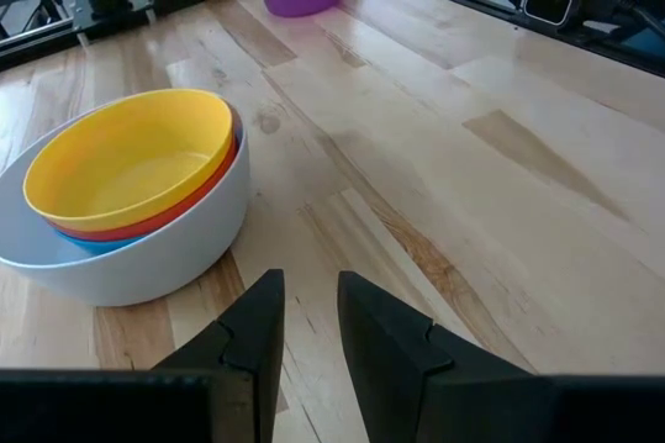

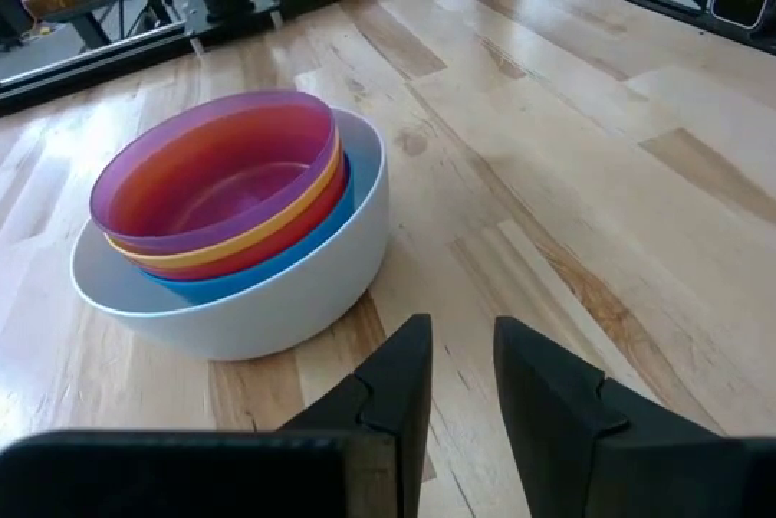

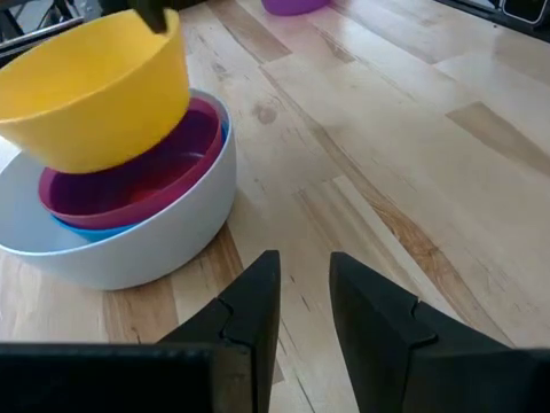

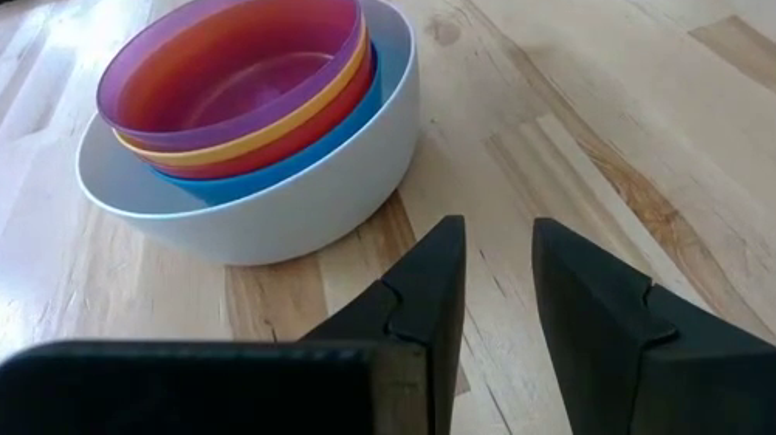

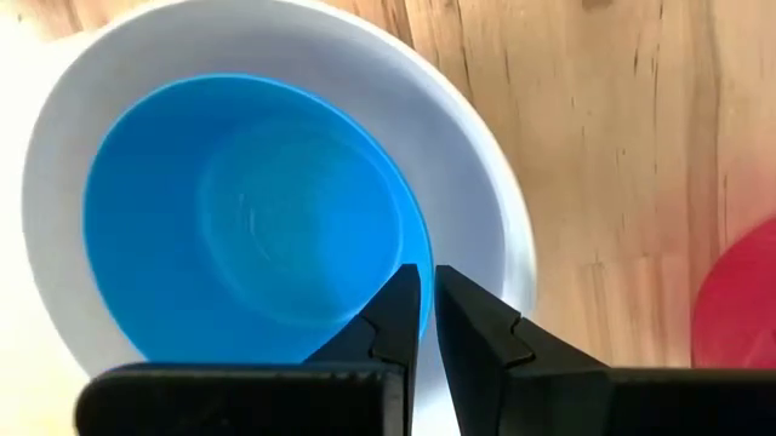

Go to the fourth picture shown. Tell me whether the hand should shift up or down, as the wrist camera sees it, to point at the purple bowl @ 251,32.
Up.
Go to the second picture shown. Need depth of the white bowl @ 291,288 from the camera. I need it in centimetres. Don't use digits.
Nineteen centimetres.
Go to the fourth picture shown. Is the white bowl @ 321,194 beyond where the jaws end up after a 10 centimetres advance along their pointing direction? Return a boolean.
False
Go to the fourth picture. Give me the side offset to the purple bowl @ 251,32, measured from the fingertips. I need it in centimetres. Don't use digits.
Left: twelve centimetres.
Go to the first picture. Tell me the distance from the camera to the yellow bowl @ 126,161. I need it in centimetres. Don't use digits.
Twenty-nine centimetres.
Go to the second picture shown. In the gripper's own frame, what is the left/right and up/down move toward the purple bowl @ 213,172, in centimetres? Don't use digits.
Left: thirteen centimetres, up: one centimetre.
